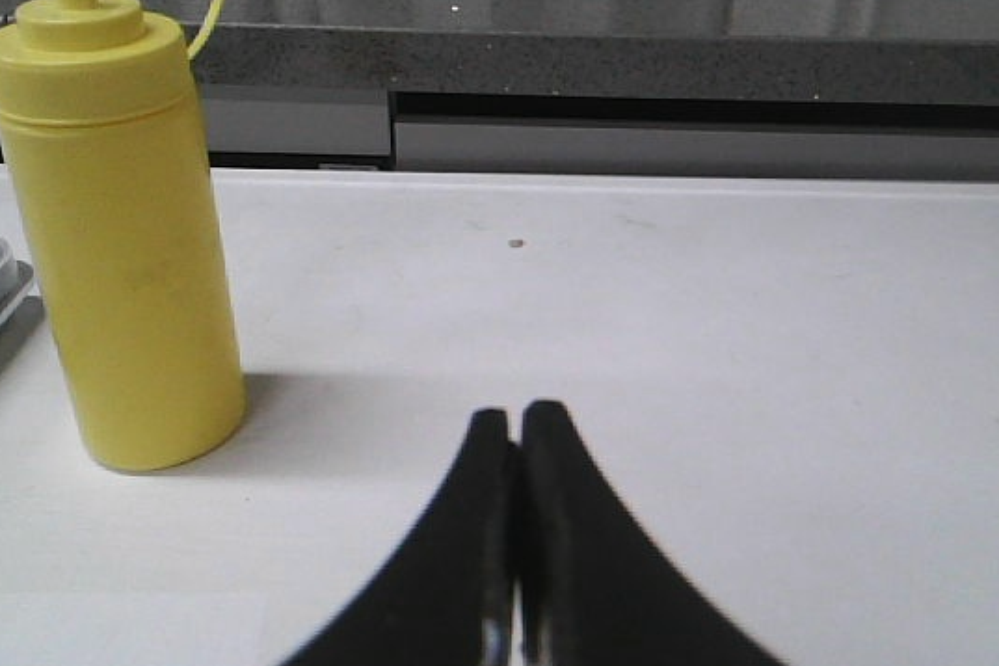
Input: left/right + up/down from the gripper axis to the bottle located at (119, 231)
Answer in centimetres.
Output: 13.5 cm to the left; 3.7 cm down
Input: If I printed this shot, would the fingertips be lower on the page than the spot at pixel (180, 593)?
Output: no
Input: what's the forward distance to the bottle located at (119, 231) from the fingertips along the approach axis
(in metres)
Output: 0.184 m
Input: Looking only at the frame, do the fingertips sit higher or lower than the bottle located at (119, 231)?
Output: lower
